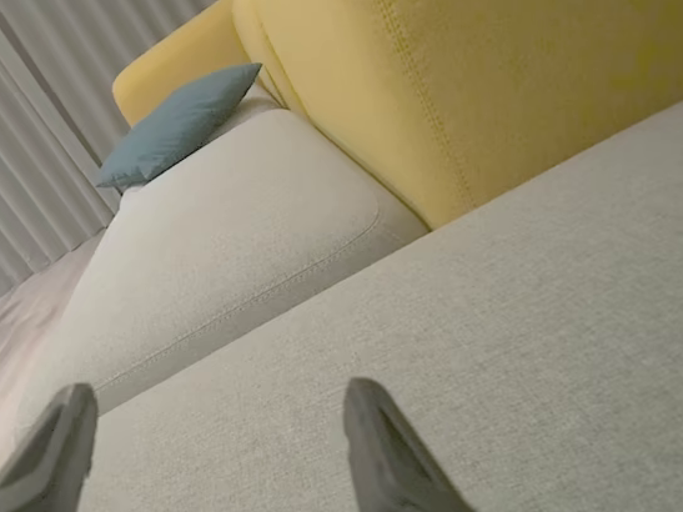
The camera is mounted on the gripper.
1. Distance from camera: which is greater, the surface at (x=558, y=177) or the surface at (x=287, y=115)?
The surface at (x=287, y=115).
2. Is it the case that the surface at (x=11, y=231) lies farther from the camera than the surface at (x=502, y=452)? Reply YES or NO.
YES.
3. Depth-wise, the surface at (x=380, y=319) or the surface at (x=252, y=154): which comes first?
The surface at (x=380, y=319).
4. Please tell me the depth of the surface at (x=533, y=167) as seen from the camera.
0.602 m.
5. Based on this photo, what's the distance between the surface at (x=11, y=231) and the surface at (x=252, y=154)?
3.129 m.
